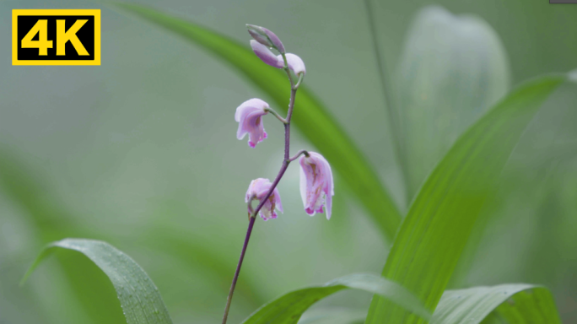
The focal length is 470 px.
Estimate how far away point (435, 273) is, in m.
0.25
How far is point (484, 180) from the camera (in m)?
0.28
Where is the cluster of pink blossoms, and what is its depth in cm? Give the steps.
Location: (256, 135)
Edge pixels: (256, 27), (307, 213)
Size in pixels = √((307 - 256)² + (213 - 27)²) = 193 px
True size ≈ 8.5 cm
Distance from the camera = focal length · true size / size in pixels = 470 · 8.5 / 193 = 20.7 cm
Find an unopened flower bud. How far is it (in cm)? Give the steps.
Location: (266, 37)
Edge pixels: (246, 25), (283, 49)
Size in pixels = √((283 - 246)² + (49 - 25)²) = 44 px
True size ≈ 1.9 cm
Distance from the camera = focal length · true size / size in pixels = 470 · 1.9 / 44 = 20.3 cm
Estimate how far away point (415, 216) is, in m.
0.27
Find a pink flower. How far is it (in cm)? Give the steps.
Location: (316, 184)
Edge pixels: (312, 152), (326, 218)
Size in pixels = √((326 - 312)² + (218 - 152)²) = 67 px
True size ≈ 3.0 cm
Distance from the camera = focal length · true size / size in pixels = 470 · 3.0 / 67 = 21.0 cm
